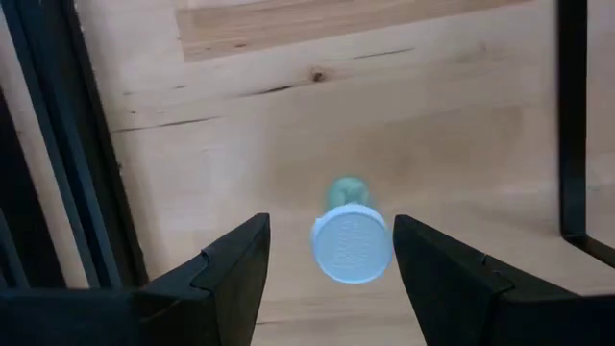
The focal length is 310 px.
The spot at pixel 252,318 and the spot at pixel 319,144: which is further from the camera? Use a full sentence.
Checking the spot at pixel 252,318 against the spot at pixel 319,144, the farther from the camera turns out to be the spot at pixel 319,144.
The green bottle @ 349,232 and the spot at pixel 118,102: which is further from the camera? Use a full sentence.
Checking the green bottle @ 349,232 against the spot at pixel 118,102, the farther from the camera turns out to be the spot at pixel 118,102.
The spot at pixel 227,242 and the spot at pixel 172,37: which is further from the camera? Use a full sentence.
Checking the spot at pixel 227,242 against the spot at pixel 172,37, the farther from the camera turns out to be the spot at pixel 172,37.
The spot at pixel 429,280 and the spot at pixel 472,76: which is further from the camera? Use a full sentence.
Checking the spot at pixel 429,280 against the spot at pixel 472,76, the farther from the camera turns out to be the spot at pixel 472,76.
